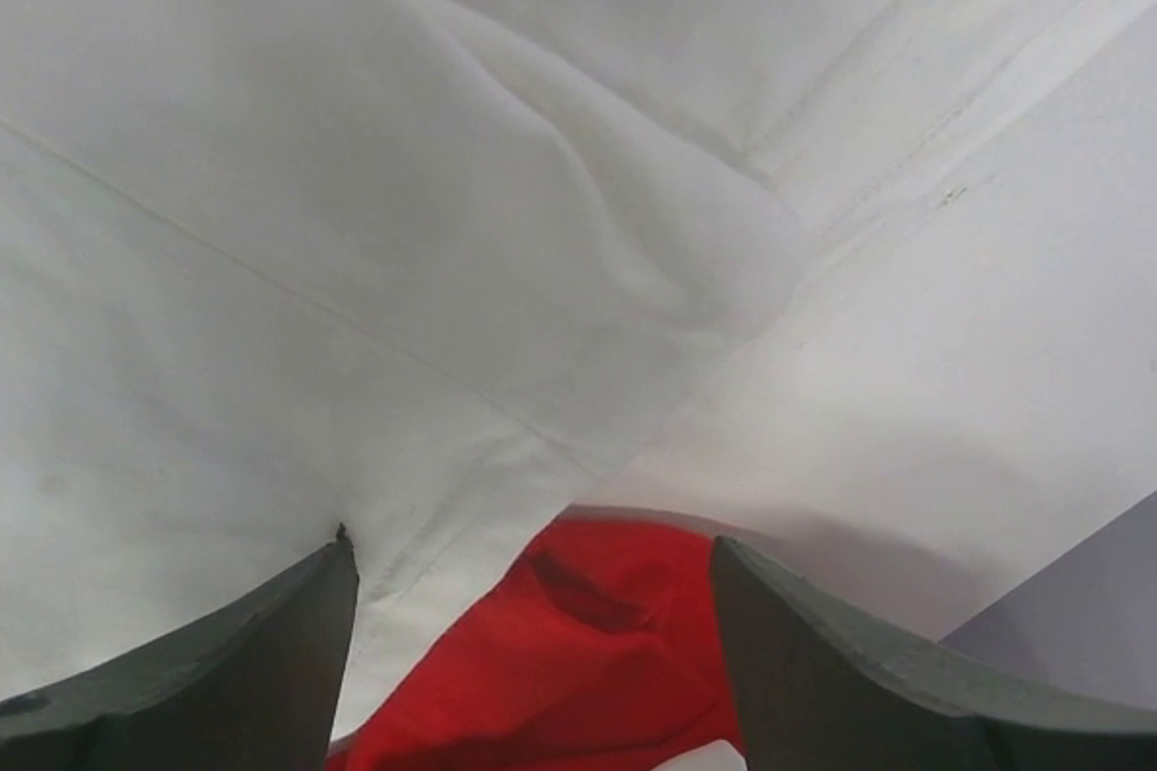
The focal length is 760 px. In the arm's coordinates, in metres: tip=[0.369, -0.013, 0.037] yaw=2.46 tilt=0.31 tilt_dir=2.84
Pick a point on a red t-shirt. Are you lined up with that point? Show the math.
Red t-shirt: pixel (536, 694)
Where the gripper would land: (515, 517)
Gap right in the image ≈ 0.002 m
Gap up in the image ≈ -0.059 m
Image right, in the arm's axes = (cos(yaw), sin(yaw)) = (cos(2.46), sin(2.46)) = (-0.777, 0.630)
Image up, in the arm's axes = (-sin(yaw), cos(yaw)) = (-0.630, -0.777)
Move = gap right · image right + gap up · image up = 0.002 · (-0.777, 0.630) + (-0.059) · (-0.630, -0.777) = (0.036, 0.047) m
Target = tip + move = (0.369, -0.013) + (0.036, 0.047) = (0.405, 0.034) m
Distance to move = √(0.036² + 0.047²) = 0.059 m
Lined up (within 0.02 m)? 0.059 ≥ 0.02, so no
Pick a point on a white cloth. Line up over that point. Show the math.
White cloth: pixel (303, 286)
Where the gripper would land: (515, 517)
Gap right in the image ≈ -0.031 m
Gap up in the image ≈ 0.054 m
Image right, in the arm's axes = (cos(yaw), sin(yaw)) = (cos(2.46), sin(2.46)) = (-0.777, 0.630)
Image up, in the arm's axes = (-sin(yaw), cos(yaw)) = (-0.630, -0.777)
Move = gap right · image right + gap up · image up = -0.031 · (-0.777, 0.630) + 0.054 · (-0.630, -0.777) = (-0.010, -0.061) m
Target = tip + move = (0.369, -0.013) + (-0.010, -0.061) = (0.359, -0.074) m
Distance to move = √((-0.010)² + (-0.061)²) = 0.062 m
Lined up to begin with (within 0.02 m)? 0.062 ≥ 0.02, so no
